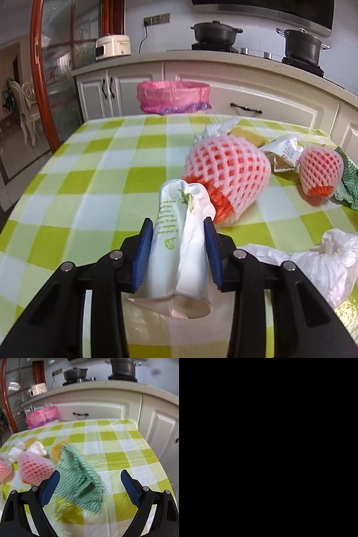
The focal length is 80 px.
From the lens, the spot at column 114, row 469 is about 0.19 m away.
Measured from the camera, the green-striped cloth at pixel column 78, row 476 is 0.15 m away.
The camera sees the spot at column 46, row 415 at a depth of 0.44 m.
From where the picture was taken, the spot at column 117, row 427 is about 0.34 m away.
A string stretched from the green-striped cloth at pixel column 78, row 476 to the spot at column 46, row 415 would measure 0.45 m.
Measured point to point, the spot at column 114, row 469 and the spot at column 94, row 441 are 0.12 m apart.
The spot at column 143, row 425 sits 0.37 m from the camera.
